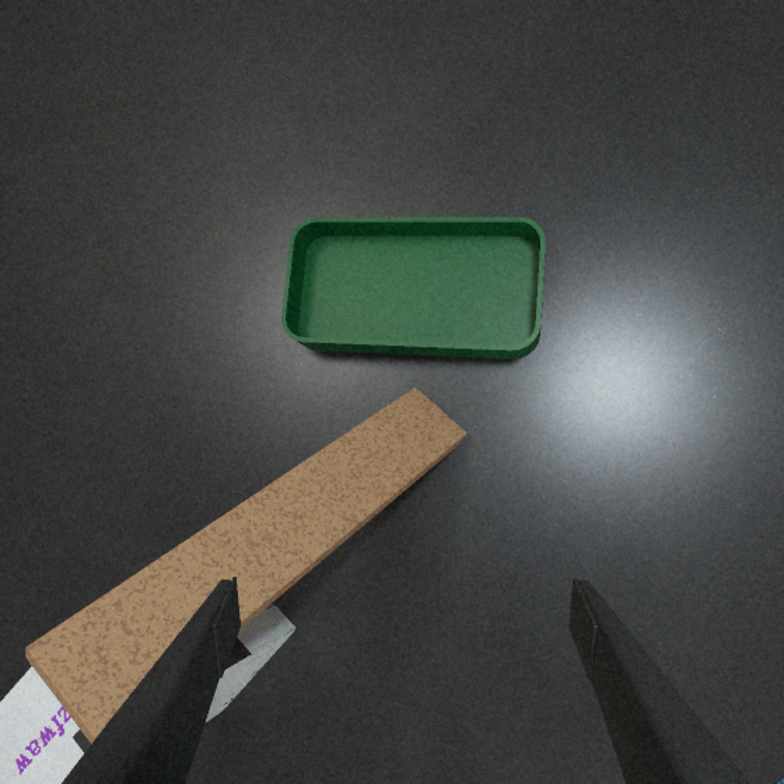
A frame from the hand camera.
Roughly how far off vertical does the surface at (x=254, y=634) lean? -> 0°
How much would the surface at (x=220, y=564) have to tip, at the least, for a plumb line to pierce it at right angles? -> 48°
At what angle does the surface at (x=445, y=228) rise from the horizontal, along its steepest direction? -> 89°
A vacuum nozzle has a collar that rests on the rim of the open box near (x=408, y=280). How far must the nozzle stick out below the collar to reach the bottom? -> 2.4 centimetres
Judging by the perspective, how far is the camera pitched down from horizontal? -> 75°
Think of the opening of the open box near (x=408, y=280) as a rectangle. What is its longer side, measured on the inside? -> 15.6 centimetres
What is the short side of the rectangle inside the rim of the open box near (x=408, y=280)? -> 7.6 centimetres
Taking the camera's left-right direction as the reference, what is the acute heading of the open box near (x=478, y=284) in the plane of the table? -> 5°
